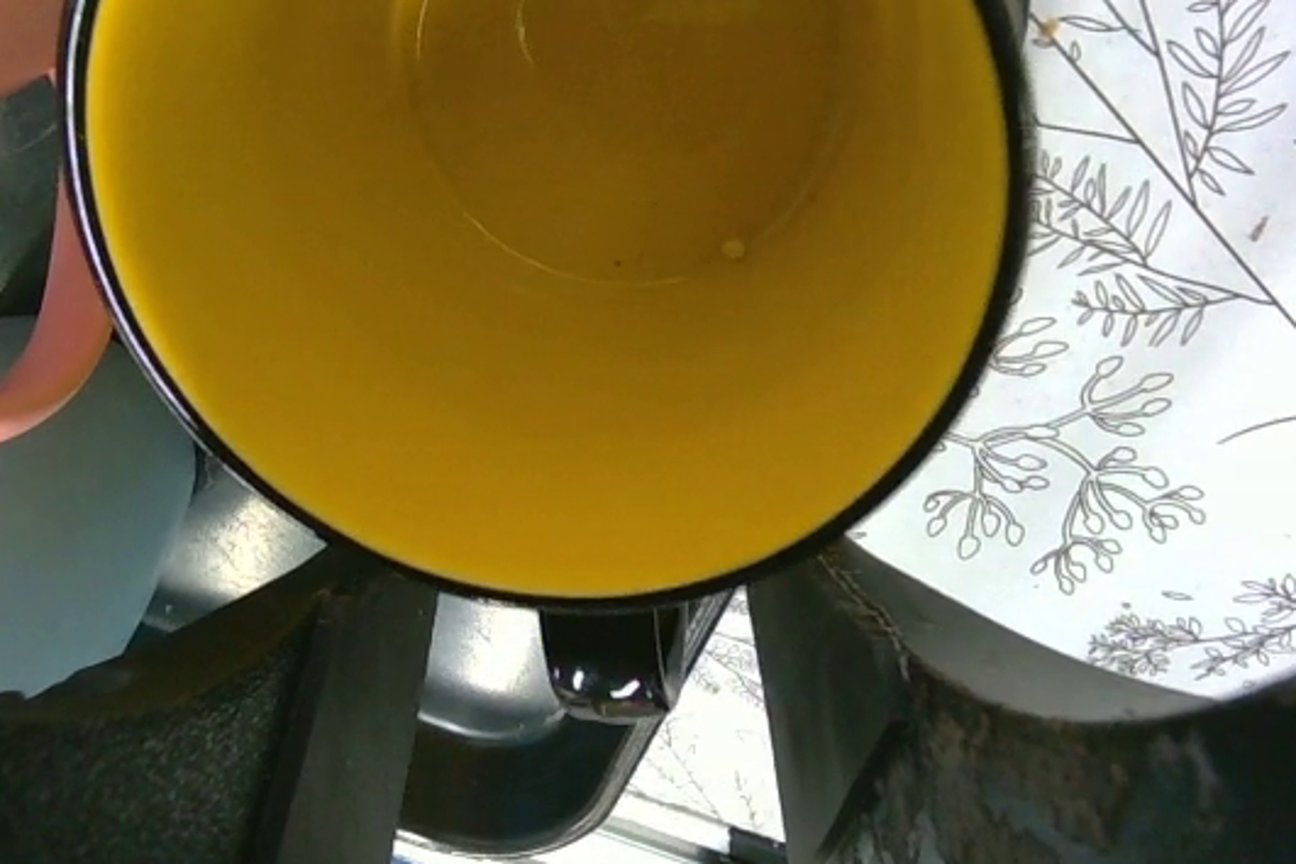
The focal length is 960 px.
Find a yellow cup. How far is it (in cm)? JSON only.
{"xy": [547, 142], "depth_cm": 16.1}
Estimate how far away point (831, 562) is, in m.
0.107
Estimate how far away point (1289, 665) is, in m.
0.202
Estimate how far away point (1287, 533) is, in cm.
18.7
